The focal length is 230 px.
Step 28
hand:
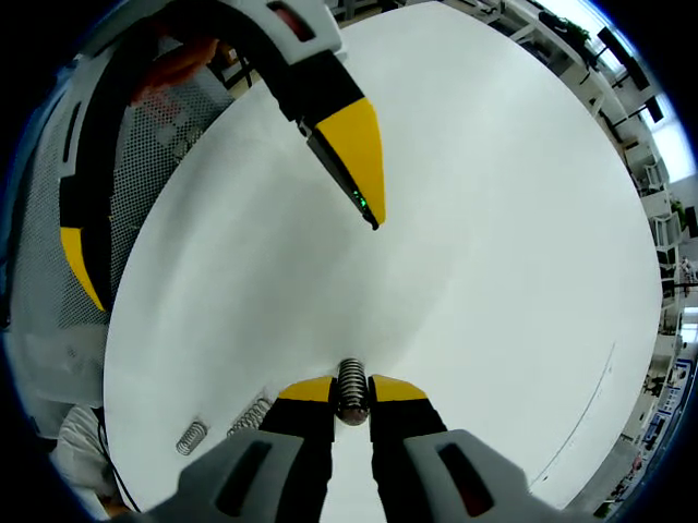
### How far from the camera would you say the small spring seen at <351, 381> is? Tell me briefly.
About 0.107 m.

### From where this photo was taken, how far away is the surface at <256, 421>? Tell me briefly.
I'd say 0.133 m.

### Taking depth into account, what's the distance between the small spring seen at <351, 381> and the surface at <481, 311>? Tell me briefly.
About 0.108 m apart.

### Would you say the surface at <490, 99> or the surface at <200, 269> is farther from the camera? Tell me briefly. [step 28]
It's the surface at <490, 99>.

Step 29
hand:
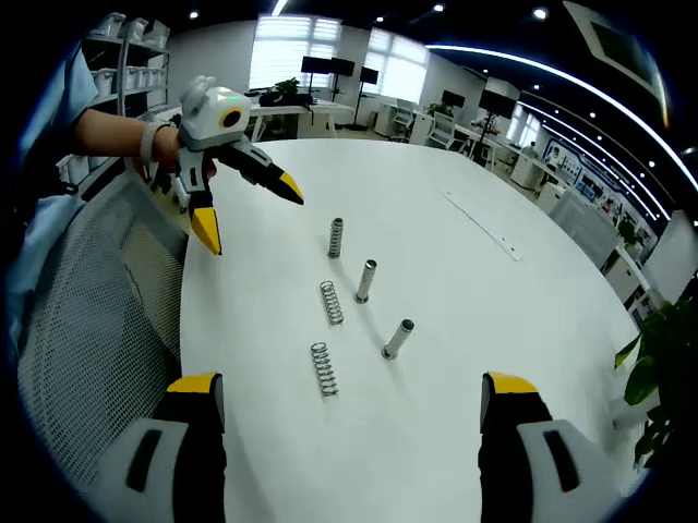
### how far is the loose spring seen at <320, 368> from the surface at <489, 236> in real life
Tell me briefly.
Best guess: 0.448 m.

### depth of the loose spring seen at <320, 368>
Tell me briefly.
Close to 0.203 m.

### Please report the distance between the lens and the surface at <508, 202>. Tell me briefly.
Looks like 0.667 m.

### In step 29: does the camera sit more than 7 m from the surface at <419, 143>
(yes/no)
no

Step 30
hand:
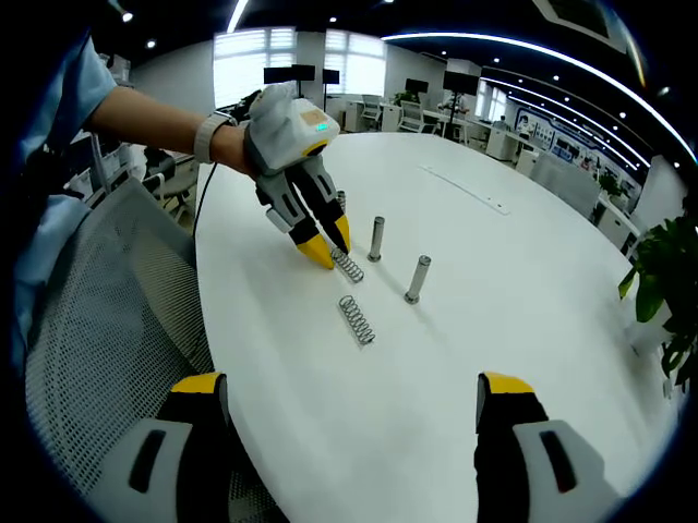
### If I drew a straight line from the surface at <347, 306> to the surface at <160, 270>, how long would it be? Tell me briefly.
approx 0.263 m

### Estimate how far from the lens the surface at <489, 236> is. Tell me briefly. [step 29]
It's roughly 0.448 m from the lens.

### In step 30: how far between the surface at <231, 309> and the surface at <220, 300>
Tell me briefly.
That's roughly 0.023 m.

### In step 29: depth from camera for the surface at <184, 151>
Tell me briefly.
The depth is 0.180 m.

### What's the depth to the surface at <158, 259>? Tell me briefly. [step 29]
Somewhere near 0.250 m.

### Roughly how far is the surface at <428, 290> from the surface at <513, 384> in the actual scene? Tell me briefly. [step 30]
Roughly 0.190 m.

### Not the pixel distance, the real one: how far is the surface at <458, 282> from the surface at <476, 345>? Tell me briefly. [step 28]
About 0.051 m, straight-line.

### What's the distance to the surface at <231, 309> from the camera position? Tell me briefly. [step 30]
Around 0.226 m.

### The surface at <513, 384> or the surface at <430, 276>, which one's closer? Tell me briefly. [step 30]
That's the surface at <513, 384>.

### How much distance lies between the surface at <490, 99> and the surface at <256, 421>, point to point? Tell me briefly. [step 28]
About 0.374 m.

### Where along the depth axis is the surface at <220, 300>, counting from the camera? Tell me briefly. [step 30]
Close to 0.234 m.

